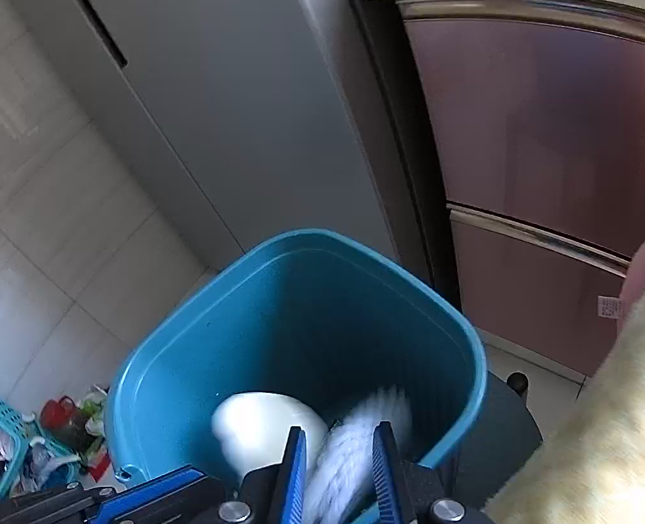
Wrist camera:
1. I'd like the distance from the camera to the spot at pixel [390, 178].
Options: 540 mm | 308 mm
540 mm
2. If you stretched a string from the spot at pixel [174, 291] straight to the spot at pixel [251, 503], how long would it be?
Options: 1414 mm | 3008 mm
1414 mm
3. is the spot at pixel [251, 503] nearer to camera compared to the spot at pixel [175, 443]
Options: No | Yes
Yes
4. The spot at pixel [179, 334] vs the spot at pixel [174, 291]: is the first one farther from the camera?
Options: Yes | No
No
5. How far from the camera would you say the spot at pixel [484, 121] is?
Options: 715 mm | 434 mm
434 mm
